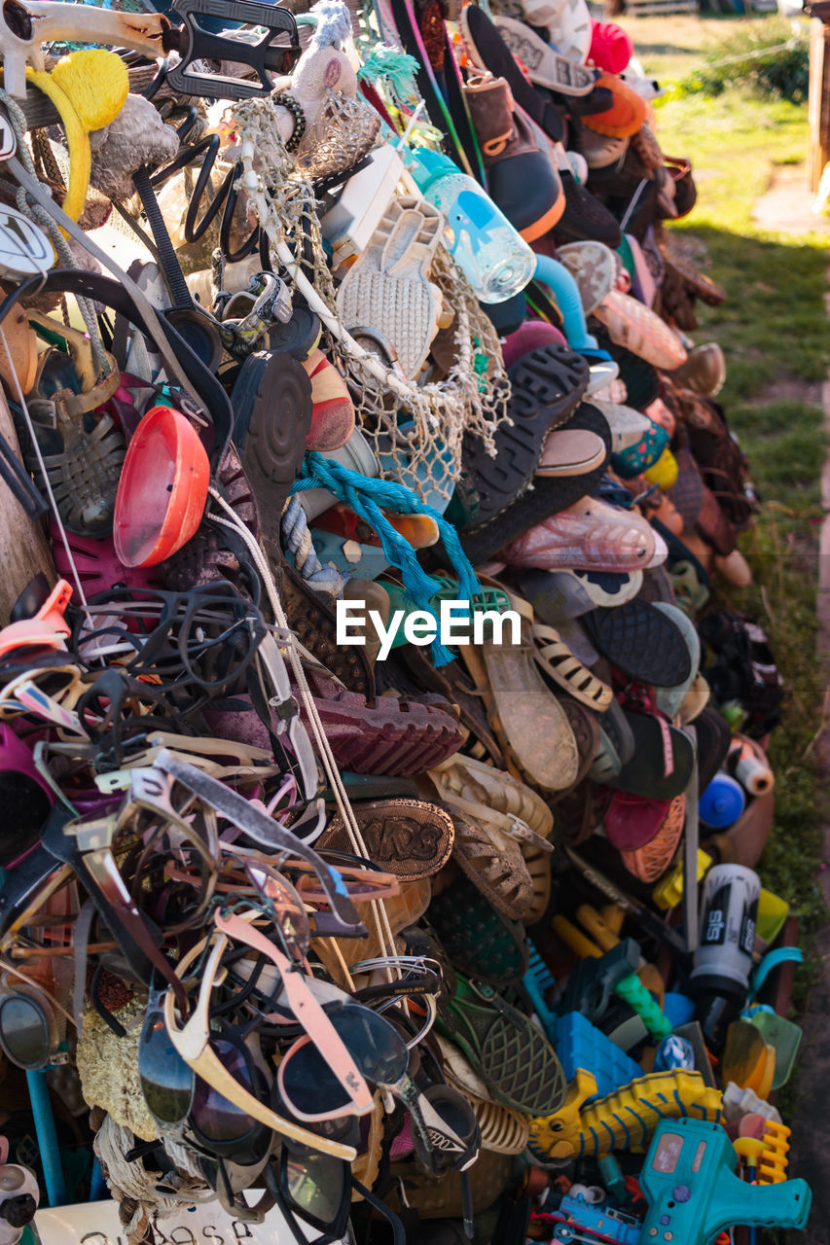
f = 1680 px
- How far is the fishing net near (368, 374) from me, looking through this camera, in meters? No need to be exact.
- Roughly 2.08 m.
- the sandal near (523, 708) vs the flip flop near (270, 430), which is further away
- The sandal.
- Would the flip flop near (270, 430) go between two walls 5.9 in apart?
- Yes.
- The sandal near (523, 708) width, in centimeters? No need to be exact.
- Roughly 9 cm.
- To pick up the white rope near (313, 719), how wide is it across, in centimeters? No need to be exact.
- Roughly 1 cm.
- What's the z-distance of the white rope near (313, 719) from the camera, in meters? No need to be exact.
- Roughly 1.77 m.
